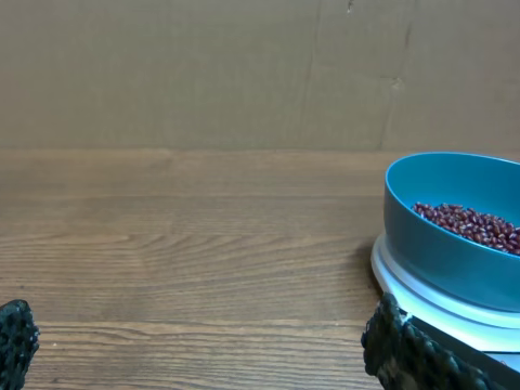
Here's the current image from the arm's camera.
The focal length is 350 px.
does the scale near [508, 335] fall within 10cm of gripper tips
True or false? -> false
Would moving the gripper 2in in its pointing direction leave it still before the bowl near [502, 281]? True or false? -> true
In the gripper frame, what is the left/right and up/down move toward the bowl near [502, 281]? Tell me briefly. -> Move 195mm to the right and 80mm down.
